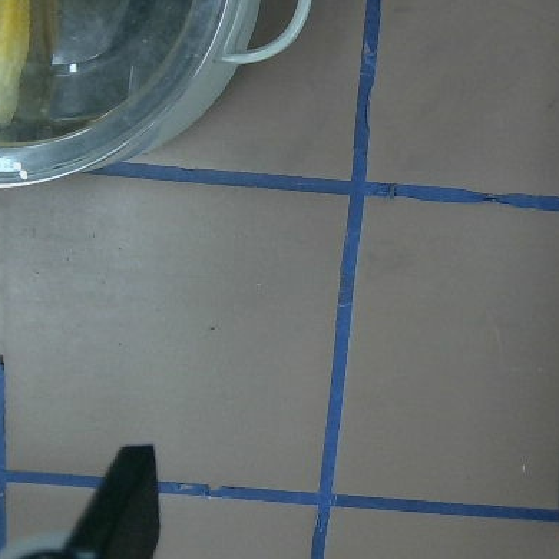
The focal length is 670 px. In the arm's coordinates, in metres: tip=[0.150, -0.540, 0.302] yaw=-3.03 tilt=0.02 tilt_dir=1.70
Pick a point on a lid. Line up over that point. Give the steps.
Lid: at (5, 68)
Spot straight below the gripper: (323, 240)
Offset right in the picture ≈ -0.163 m
Offset up in the picture ≈ 0.113 m
Picture right, in the arm's axes = (cos(yaw), sin(yaw)) = (cos(-3.03), sin(-3.03)) = (-0.994, -0.111)
Picture up, in the arm's axes = (-sin(yaw), cos(yaw)) = (0.111, -0.994)
Move = offset right * picture right + offset up * picture up = -0.163 * (-0.994, -0.111) + 0.113 * (0.111, -0.994) = (0.175, -0.094) m
Target = tip + move = (0.150, -0.540) + (0.175, -0.094) = (0.325, -0.634) m
Length of the move = sqrt(0.175^2 + (-0.094)^2) = 0.199 m
Already lined up (within 0.02 m)? 0.199 >= 0.02, so no
